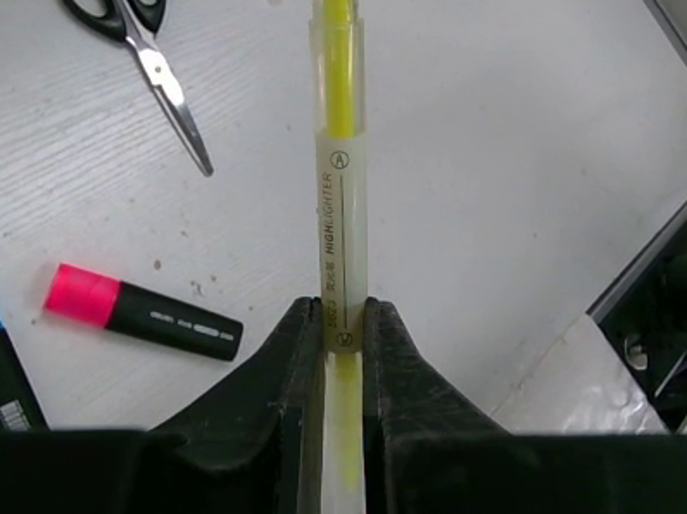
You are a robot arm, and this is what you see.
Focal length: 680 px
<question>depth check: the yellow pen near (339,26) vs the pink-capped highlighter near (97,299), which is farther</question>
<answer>The pink-capped highlighter lies farther out.</answer>
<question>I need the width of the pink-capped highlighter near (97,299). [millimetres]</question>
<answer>About 25 mm.</answer>
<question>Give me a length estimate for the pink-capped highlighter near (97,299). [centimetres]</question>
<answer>Around 10.2 cm long.</answer>
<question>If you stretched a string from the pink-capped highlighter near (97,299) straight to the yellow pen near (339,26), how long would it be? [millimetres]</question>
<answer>Roughly 280 mm.</answer>
